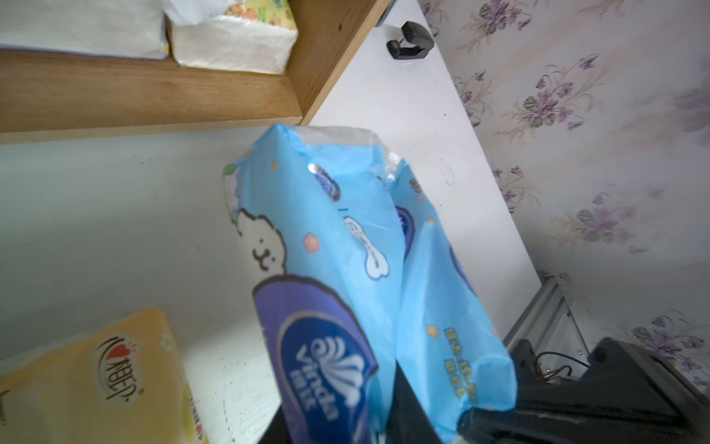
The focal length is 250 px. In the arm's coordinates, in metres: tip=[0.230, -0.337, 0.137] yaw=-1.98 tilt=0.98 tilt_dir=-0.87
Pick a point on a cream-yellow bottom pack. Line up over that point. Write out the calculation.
Cream-yellow bottom pack: pixel (104, 390)
Going straight down, the gripper lands at: (260, 341)
Offset right in the image ≈ -0.080 m
Offset up in the image ≈ -0.014 m
Image right, in the arm's axes = (cos(yaw), sin(yaw)) = (cos(-1.98), sin(-1.98)) = (-0.398, -0.917)
Image up, in the arm's axes = (-sin(yaw), cos(yaw)) = (0.917, -0.398)
Move = offset right × image right + offset up × image up = -0.080 × (-0.398, -0.917) + (-0.014) × (0.917, -0.398) = (0.019, 0.079) m
New position = tip + move = (0.230, -0.337) + (0.019, 0.079) = (0.249, -0.258) m
Length of the move = √(0.019² + 0.079²) = 0.081 m
Lined up to begin with (within 0.02 m)? 0.081 ≥ 0.02, so no
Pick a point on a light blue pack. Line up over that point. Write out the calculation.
Light blue pack: pixel (304, 233)
Going straight down, the gripper lands at: (260, 341)
Offset right in the image ≈ -0.033 m (as if seen from straight overhead; perspective puts the point's pixel right of the landing spot)
Offset up in the image ≈ 0.035 m
Image right, in the arm's axes = (cos(yaw), sin(yaw)) = (cos(-1.98), sin(-1.98)) = (-0.398, -0.917)
Image up, in the arm's axes = (-sin(yaw), cos(yaw)) = (0.917, -0.398)
Move = offset right × image right + offset up × image up = -0.033 × (-0.398, -0.917) + 0.035 × (0.917, -0.398) = (0.045, 0.016) m
New position = tip + move = (0.230, -0.337) + (0.045, 0.016) = (0.275, -0.321) m
Length of the move = √(0.045² + 0.016²) = 0.048 m
Lined up to begin with (within 0.02 m)? 0.048 ≥ 0.02, so no
